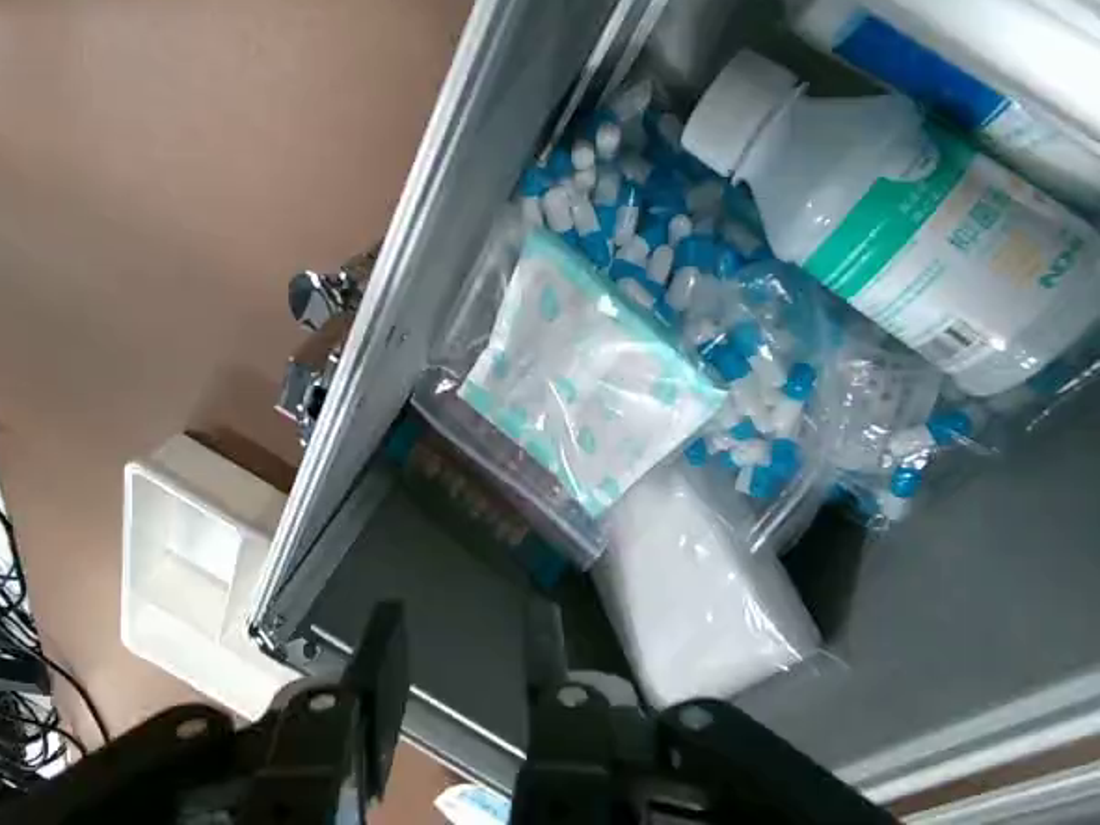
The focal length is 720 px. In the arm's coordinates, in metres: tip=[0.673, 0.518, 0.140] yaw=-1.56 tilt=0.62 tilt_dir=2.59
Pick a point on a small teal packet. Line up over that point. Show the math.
Small teal packet: at (587, 369)
Spot straight below the gripper: (568, 425)
Error right in the image ≈ 0.004 m
Error up in the image ≈ 0.019 m
Image right, in the arm's axes = (cos(yaw), sin(yaw)) = (cos(-1.56), sin(-1.56)) = (0.011, -1.000)
Image up, in the arm's axes = (-sin(yaw), cos(yaw)) = (1.000, 0.011)
Move = error right × image right + error up × image up = 0.004 × (0.011, -1.000) + 0.019 × (1.000, 0.011) = (0.019, -0.004) m
Target = tip + move = (0.673, 0.518) + (0.019, -0.004) = (0.692, 0.514) m
Length of the move = √(0.019² + (-0.004)²) = 0.019 m
Lined up before the move (within 0.02 m)? 0.019 < 0.02, so yes
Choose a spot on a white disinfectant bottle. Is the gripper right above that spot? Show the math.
White disinfectant bottle: at (877, 211)
Spot straight below the gripper: (568, 425)
Error right in the image ≈ 0.066 m
Error up in the image ≈ 0.071 m
Image right, in the arm's axes = (cos(yaw), sin(yaw)) = (cos(-1.56), sin(-1.56)) = (0.011, -1.000)
Image up, in the arm's axes = (-sin(yaw), cos(yaw)) = (1.000, 0.011)
Move = error right × image right + error up × image up = 0.066 × (0.011, -1.000) + 0.071 × (1.000, 0.011) = (0.072, -0.065) m
Target = tip + move = (0.673, 0.518) + (0.072, -0.065) = (0.745, 0.453) m
Length of the move = √(0.072² + (-0.065)²) = 0.097 m
Lined up (within 0.02 m)? 0.097 ≥ 0.02, so no
